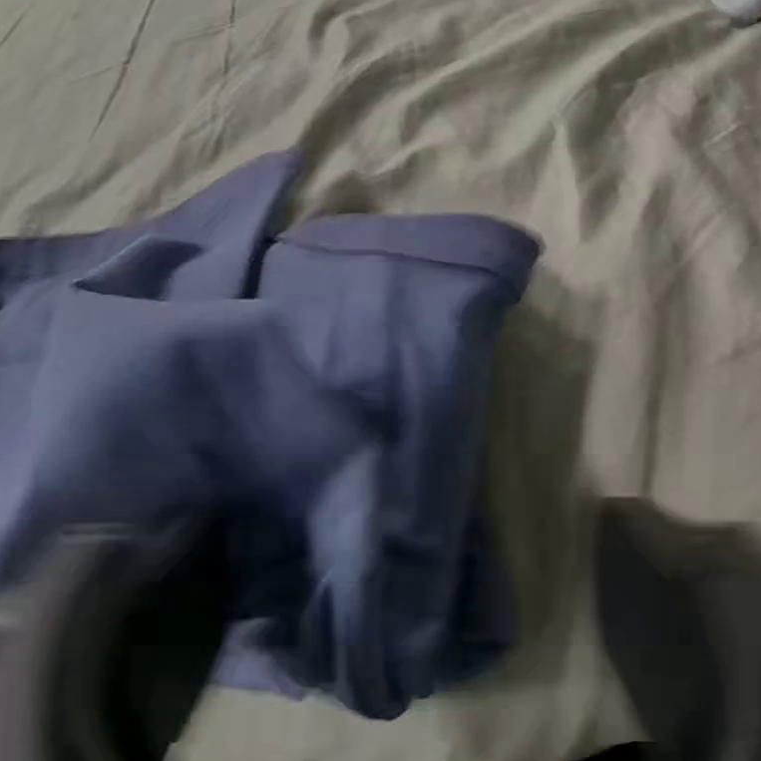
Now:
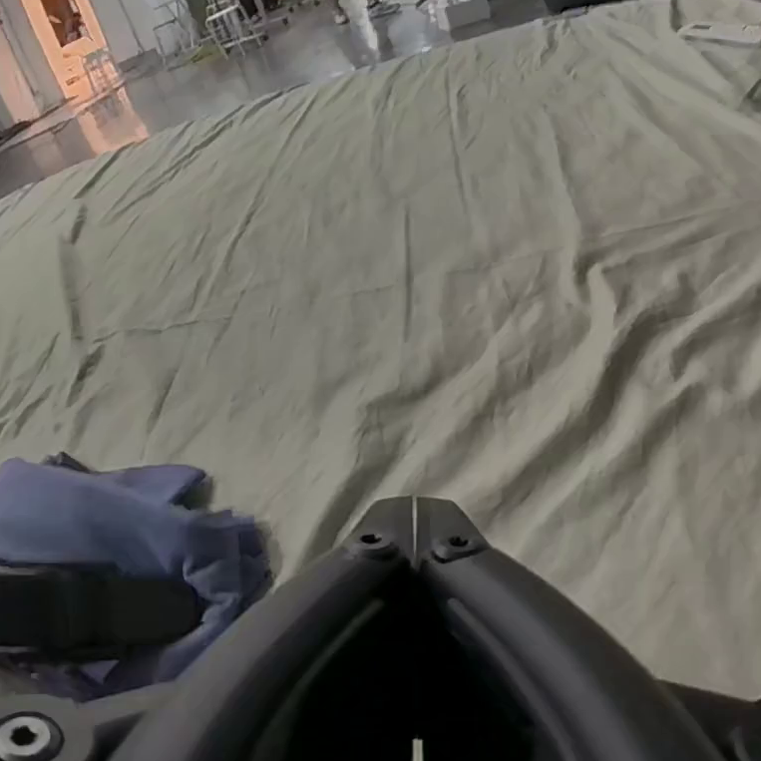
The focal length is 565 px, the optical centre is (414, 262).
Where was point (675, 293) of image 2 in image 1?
[433, 39]
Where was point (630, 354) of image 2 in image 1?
[348, 112]
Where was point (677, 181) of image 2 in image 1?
out of view
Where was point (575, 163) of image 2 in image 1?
out of view
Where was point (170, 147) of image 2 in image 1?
out of view
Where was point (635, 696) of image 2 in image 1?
on the gripper
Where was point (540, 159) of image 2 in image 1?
out of view
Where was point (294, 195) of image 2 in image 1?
out of view
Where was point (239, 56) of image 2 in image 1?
out of view
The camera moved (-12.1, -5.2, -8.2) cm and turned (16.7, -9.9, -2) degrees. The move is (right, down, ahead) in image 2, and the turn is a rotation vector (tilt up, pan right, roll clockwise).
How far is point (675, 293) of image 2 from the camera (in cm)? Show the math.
Match in image 1: (433, 39)
Lens distortion: too large to triangulate
Depth ≈ 36.7 cm
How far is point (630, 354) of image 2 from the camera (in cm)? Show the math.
Match in image 1: (348, 112)
Lens distortion: too large to triangulate
Depth ≈ 33.7 cm
